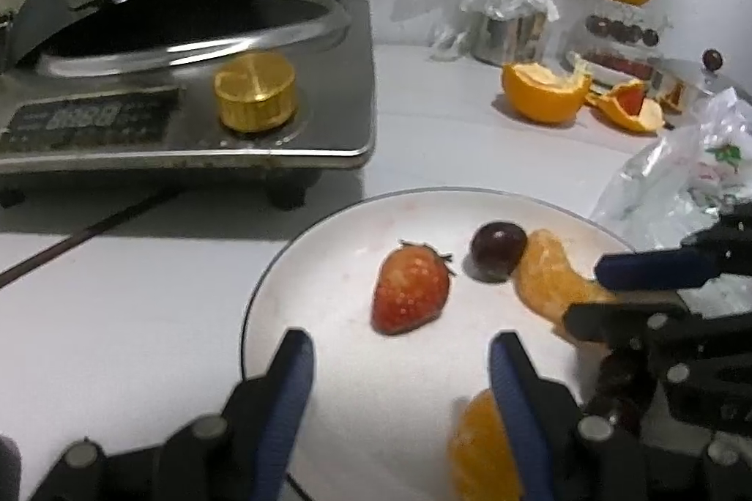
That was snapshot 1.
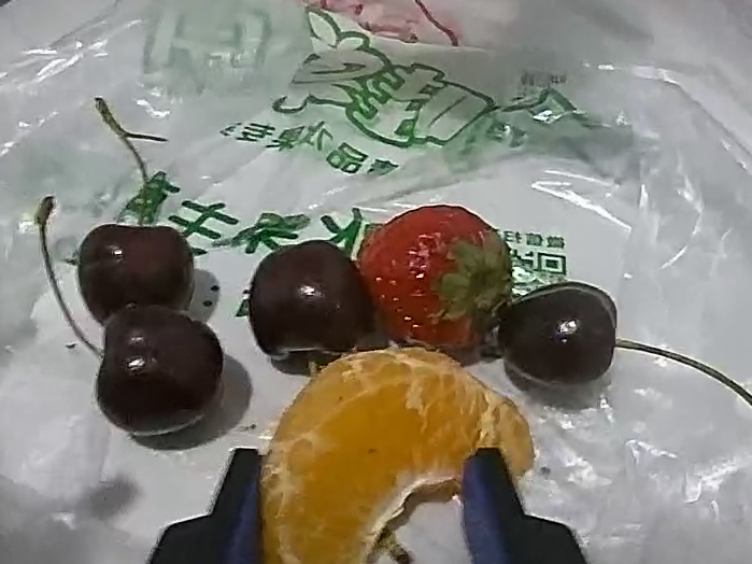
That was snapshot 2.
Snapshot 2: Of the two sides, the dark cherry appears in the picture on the left.
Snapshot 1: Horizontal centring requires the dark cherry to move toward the left.
